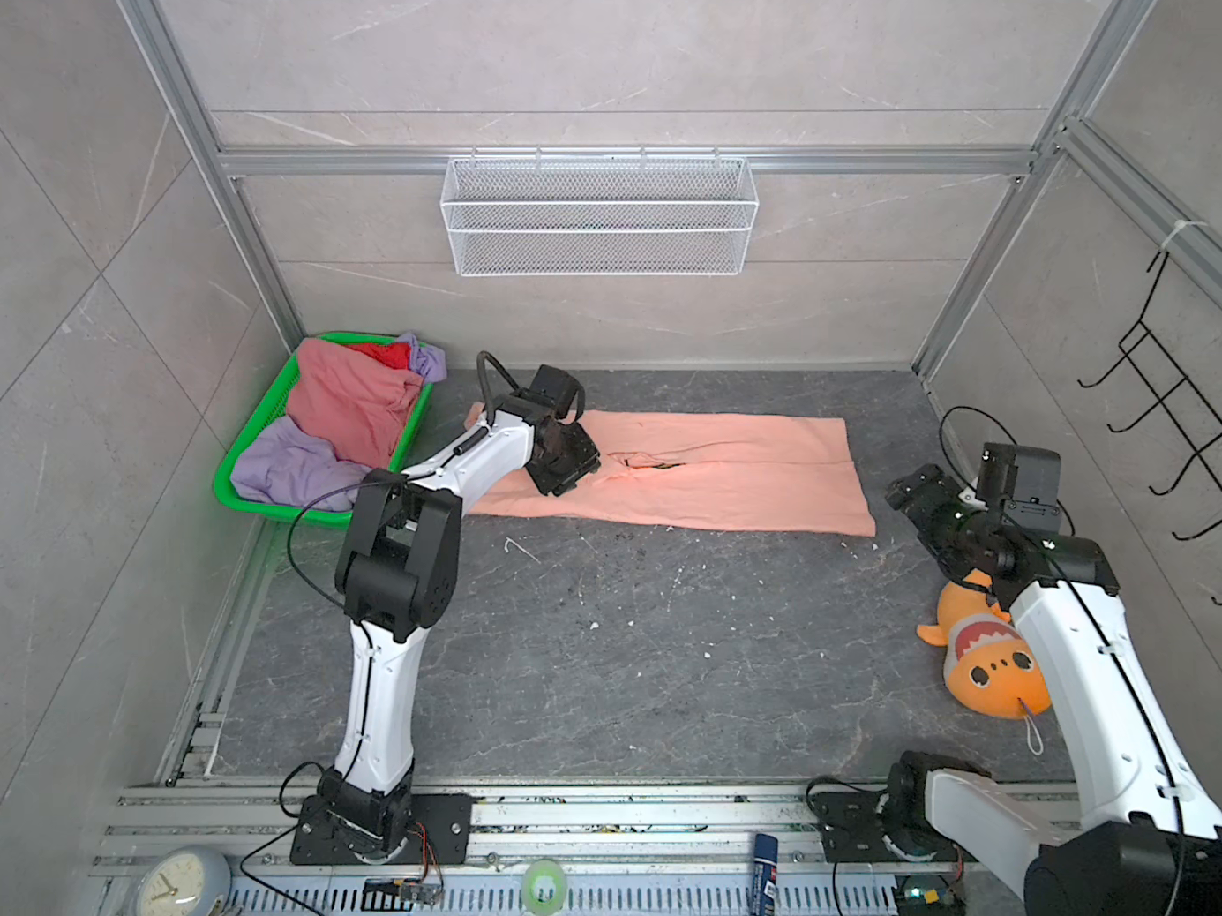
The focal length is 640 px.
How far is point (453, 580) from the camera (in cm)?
60.6
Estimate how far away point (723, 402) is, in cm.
118.5
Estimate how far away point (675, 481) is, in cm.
105.8
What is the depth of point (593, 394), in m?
1.195
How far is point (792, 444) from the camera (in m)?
1.119
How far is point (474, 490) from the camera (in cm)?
63.8
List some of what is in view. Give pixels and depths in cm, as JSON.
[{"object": "red t-shirt", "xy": [398, 355], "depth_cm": 107.7}, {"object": "dusty rose t-shirt", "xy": [359, 404], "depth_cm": 107.0}]
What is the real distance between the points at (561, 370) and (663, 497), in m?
0.325
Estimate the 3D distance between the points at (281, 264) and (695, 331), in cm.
73.9
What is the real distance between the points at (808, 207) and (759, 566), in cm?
56.1
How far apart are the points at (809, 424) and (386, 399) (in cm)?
72.0
